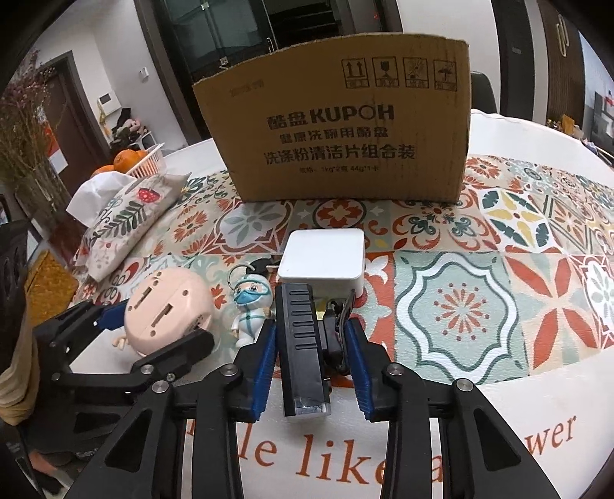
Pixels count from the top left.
<question>Tell me how far into the scene pixel [265, 124] sits, measured from the camera. In cm, please. No need to be exact. Tell me briefly.</question>
<answer>17 cm or so.</answer>
<question>pixel [383, 126] or pixel [295, 227] nearer to camera
Tell me briefly.</question>
<answer>Going with pixel [383, 126].</answer>
<question>From pixel [295, 227], how far is pixel [265, 124]? In cm, please. No need to be exact. Tell me briefly.</question>
<answer>About 10 cm apart.</answer>
<question>Tell me if pixel [332, 181] is beyond 9.3 cm from the camera. True or false?</question>
<answer>true</answer>
<question>Of pixel [212, 374] and pixel [436, 226], which lies nearer to the camera? Tell me briefly.</question>
<answer>Pixel [212, 374] is in front.</answer>
<question>Need depth of pixel [429, 214] from the camera. In cm, please. No need to be exact. Tell me briefly.</question>
<answer>Roughly 19 cm.</answer>
<question>Determine the distance from pixel [436, 226] to pixel [212, 374]. In cm, please. No need to be exact. Tell me briefly.</question>
<answer>They're about 19 cm apart.</answer>
